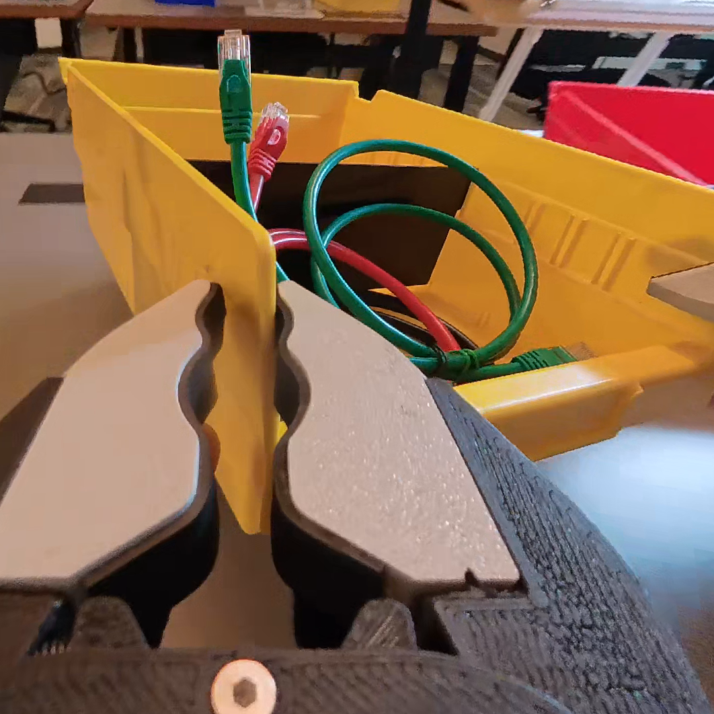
Let me know how far beyond the spot at pixel (352,29) the spot at pixel (688,43) sits along the viewing direction. I need it in inches. Just the number.

18.4

Is the spot at pixel (186,41) less than 30 inches from the camera? Write 1 for yes and 0 for no.

0

Straight-line distance, the spot at pixel (136,398) to the spot at pixel (186,41) in inches? Just the number.

71.0

how far away is the spot at pixel (136,398) from the camera in this shot
I need it in inches. Just the number.

3.3

Determine whether the spot at pixel (426,341) is located at a distance greater than 7.4 inches from the camera. Write 1 for yes and 0 for no.

1

Is the spot at pixel (463,180) farther from the camera than the spot at pixel (568,546)? Write 1 for yes and 0 for no.

1

The spot at pixel (568,546) to the spot at pixel (426,341), how far in inches? Just the number.

8.7

